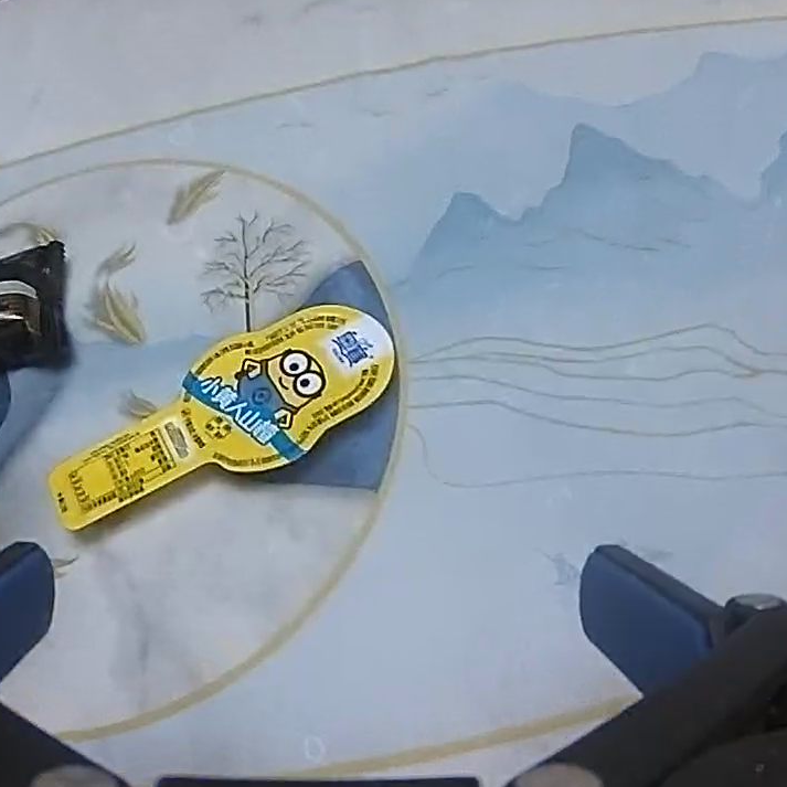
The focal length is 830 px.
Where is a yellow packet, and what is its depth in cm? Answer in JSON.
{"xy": [267, 392], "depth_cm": 26.8}
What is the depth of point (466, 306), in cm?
28.9
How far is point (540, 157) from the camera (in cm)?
32.6
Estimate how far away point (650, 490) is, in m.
0.24
